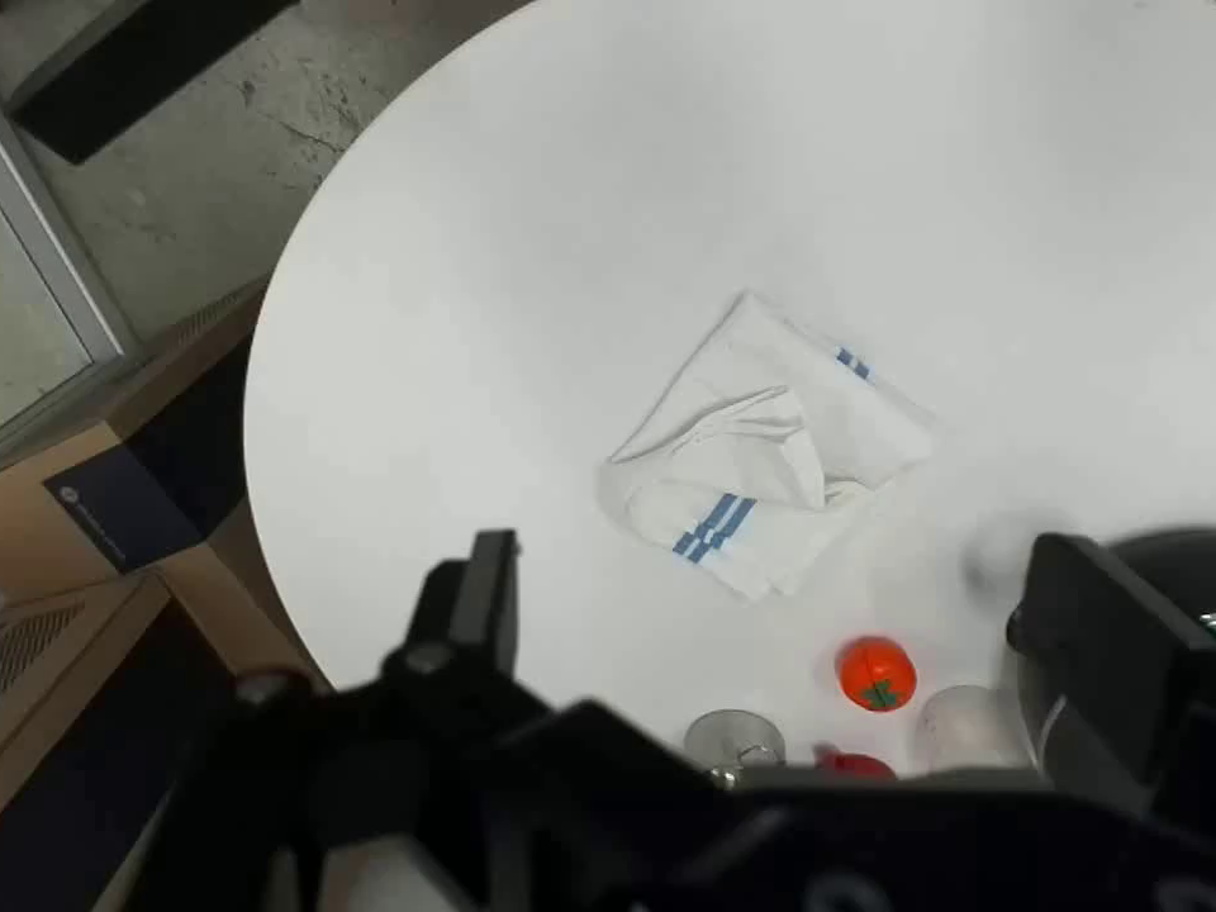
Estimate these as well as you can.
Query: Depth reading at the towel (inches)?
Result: 26.4 inches
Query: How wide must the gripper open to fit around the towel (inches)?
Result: 6.8 inches
